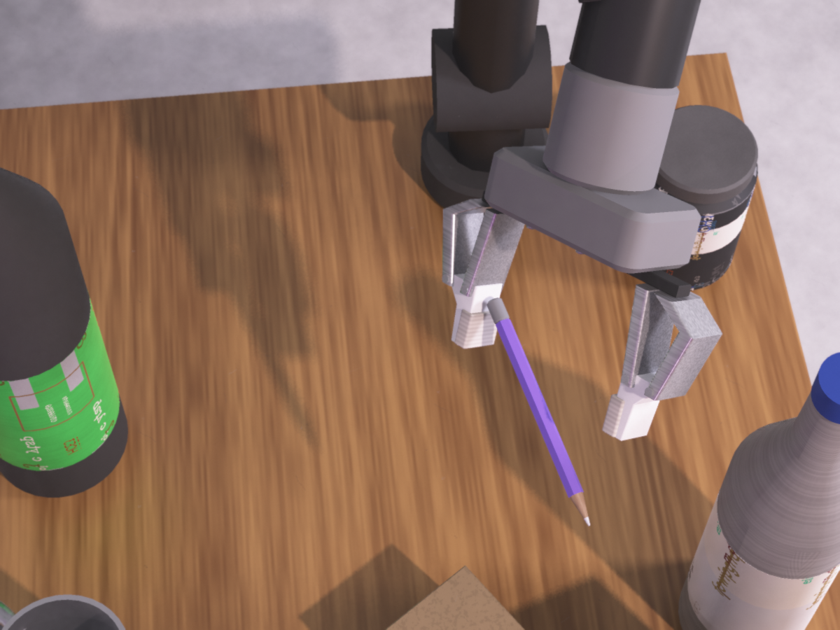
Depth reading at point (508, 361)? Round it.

Approx. 113 cm.

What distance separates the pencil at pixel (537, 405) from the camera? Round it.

Approx. 86 cm.

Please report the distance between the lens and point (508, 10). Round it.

Approx. 102 cm.

